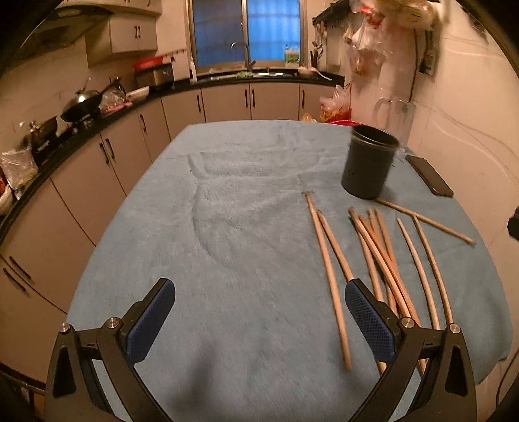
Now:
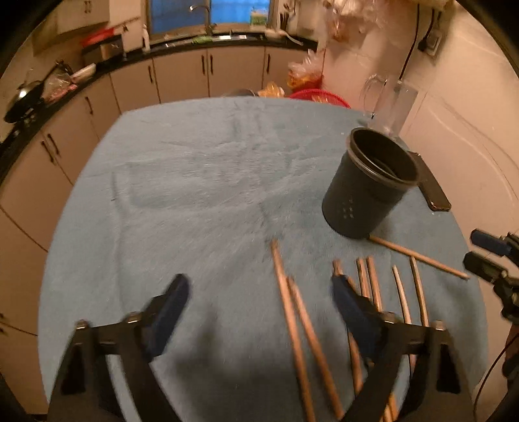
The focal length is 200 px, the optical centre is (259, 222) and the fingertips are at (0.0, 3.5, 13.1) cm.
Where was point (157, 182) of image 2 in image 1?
[224, 162]
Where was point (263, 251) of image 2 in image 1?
[300, 198]
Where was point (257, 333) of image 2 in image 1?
[296, 240]
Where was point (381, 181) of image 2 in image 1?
[376, 147]
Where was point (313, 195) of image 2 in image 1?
[335, 174]
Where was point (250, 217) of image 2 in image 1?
[292, 181]
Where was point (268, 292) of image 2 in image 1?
[304, 218]
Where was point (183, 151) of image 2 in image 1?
[242, 148]
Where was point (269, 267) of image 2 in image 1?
[304, 206]
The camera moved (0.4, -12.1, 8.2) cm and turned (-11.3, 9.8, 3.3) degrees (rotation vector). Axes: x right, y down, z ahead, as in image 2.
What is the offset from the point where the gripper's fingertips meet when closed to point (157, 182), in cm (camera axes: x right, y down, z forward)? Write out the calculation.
Same point in image 1: (224, 162)
Lens distortion: significant, but it mostly cancels in the depth
With the camera's turn undone = (224, 162) rotated by (11.3, -9.8, -3.3) degrees = (177, 115)
Shift in y = 115 − 182 = -67 px
Pixels from centre = 115 − 222 = -107 px
Depth = (focal length × move down − pixels from centre × move ahead) / shift = (200 × (-12.1) − (-107) × 8.2) / (-67) = (-2420 − (-877.4)) / (-67) = -1542.6 / (-67) = 23.0 cm
Right of the camera ≈ -13.2 cm
Down from the camera ≈ -5.2 cm
Offset = (right, down, depth) − fingertips = (-13.2, -5.2, 23.0) − (0.0, 3.5, 13.1) = (-13.2, -8.7, 9.9) cm
If I closed now, would that point be between the fingertips? no
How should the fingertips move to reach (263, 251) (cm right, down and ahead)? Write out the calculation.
Same point in image 1: (300, 198)
Lens distortion: small
With the camera's turn undone = (300, 198) rotated by (11.3, -9.8, -3.3) degrees = (264, 156)
Shift in y = 156 − 251 = -95 px
Pixels from centre = 156 − 222 = -66 px
Depth = (focal length × move down − pixels from centre × move ahead) / shift = (200 × (-12.1) − (-66) × 8.2) / (-95) = (-2420 − (-541.2)) / (-95) = -1878.8 / (-95) = 19.8 cm
Right of the camera = (x − centre x) × depth / focal length = (263 − 259) × 19.8 / 200 = 0.4 cm
Down from the camera = (y − centre y) × depth / focal length = (251 − 222) × 19.8 / 200 = 2.9 cm
Offset = (right, down, depth) − fingertips = (0.4, 2.9, 19.8) − (0.0, 3.5, 13.1) = (0.4, -0.6, 6.7) cm
If I closed now, would that point be between the fingertips? no
